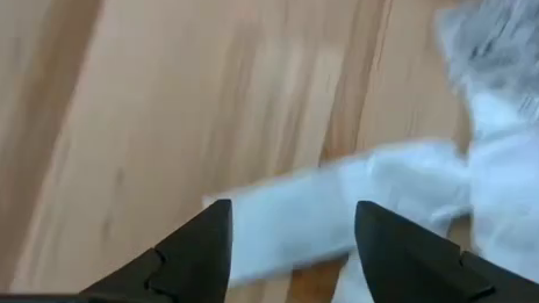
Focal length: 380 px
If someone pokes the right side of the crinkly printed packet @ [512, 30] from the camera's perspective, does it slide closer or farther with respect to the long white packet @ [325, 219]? Closer.
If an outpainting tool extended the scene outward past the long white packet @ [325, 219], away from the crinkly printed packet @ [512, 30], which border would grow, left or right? Left.
